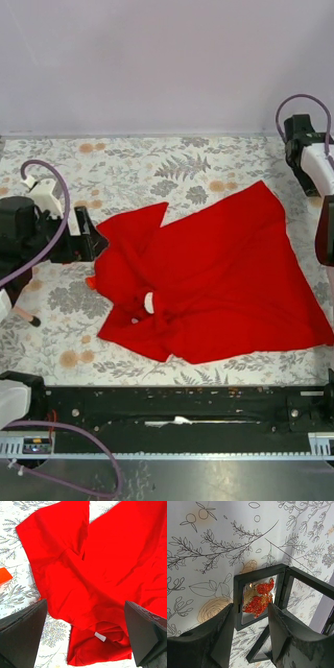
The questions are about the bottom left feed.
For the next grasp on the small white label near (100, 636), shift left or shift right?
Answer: right
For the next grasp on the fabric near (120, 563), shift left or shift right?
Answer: right
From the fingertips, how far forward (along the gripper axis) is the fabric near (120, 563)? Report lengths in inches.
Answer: 8.1 inches
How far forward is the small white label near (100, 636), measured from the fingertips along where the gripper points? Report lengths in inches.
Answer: 1.7 inches
